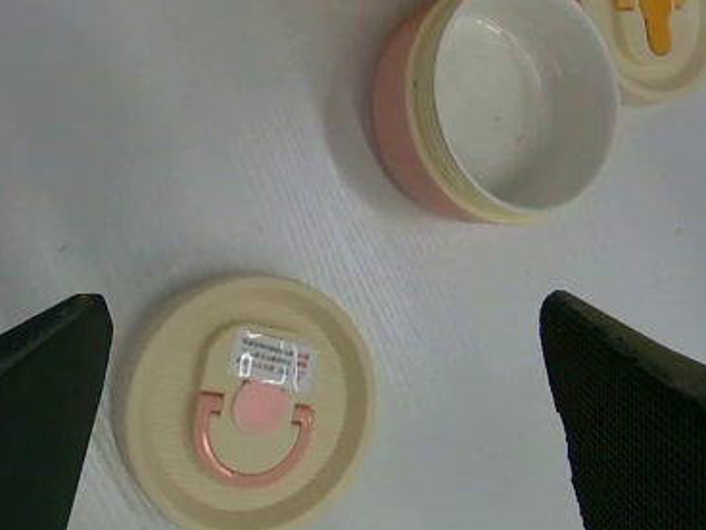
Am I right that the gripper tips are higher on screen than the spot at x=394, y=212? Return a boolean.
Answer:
false
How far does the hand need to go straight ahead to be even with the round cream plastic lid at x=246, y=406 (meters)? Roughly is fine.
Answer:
about 0.06 meters
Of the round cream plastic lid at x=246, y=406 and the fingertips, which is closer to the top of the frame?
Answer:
the fingertips
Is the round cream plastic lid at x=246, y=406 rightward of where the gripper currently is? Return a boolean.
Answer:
false
